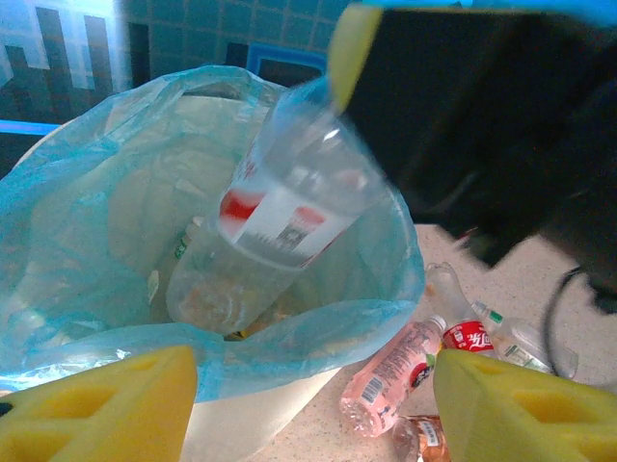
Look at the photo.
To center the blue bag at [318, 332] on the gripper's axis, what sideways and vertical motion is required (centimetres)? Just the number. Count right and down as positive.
(0.2, 5.5)
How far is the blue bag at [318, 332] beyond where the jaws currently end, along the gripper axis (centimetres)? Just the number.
7.3
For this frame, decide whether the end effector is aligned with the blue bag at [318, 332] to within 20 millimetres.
nope
